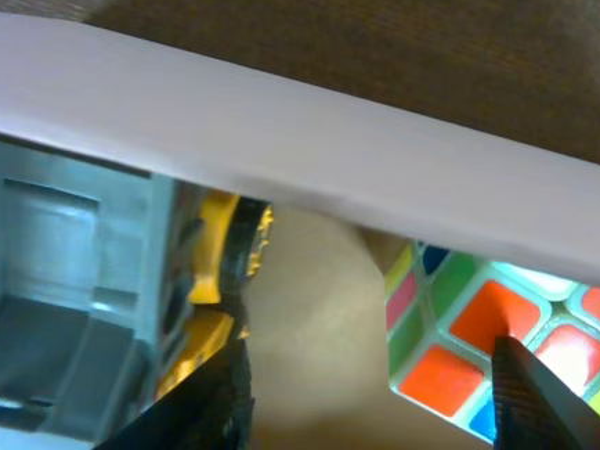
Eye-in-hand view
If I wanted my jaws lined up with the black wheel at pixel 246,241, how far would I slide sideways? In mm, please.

left by 30 mm

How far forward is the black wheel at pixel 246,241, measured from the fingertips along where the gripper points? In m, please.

0.033 m

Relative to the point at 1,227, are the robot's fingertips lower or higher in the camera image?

lower

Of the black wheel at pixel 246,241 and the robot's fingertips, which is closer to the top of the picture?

the black wheel at pixel 246,241

